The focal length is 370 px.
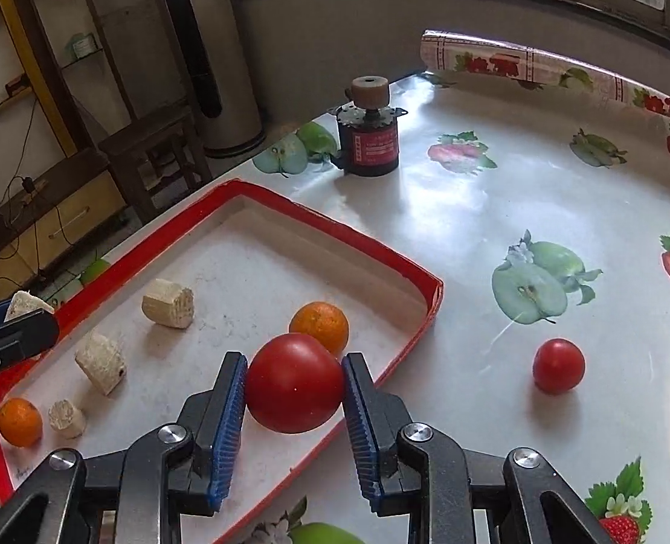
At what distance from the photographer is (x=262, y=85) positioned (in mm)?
1962

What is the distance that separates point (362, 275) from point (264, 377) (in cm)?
16.2

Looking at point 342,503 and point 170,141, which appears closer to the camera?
point 342,503

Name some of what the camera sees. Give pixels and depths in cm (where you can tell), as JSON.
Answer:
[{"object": "dark cylindrical motor", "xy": [370, 134], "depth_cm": 32.0}, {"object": "smaller tomato", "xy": [558, 365], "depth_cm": 17.9}, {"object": "red-rimmed white tray", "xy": [427, 302]}, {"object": "red tomato", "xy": [294, 383], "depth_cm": 10.8}, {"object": "tower fan", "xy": [191, 8], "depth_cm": 132.2}]

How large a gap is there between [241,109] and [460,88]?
5.323ft

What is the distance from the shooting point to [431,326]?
0.23m

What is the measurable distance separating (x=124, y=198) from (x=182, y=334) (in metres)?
1.62

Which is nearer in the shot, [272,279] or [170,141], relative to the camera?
[272,279]

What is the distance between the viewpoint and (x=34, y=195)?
1.34 metres

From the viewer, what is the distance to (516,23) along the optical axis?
0.94 metres

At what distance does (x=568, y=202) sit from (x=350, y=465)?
299 millimetres

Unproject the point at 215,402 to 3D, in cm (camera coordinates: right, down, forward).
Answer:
(-3.0, 3.4, 8.8)

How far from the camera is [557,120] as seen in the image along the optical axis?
0.41 m

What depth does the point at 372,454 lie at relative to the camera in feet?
0.25

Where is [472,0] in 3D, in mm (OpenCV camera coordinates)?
(512, -933, 980)

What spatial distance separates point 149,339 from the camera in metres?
0.24

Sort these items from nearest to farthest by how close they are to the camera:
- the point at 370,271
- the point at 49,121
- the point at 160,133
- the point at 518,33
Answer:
the point at 370,271, the point at 518,33, the point at 160,133, the point at 49,121

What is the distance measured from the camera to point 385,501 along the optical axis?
0.07 m
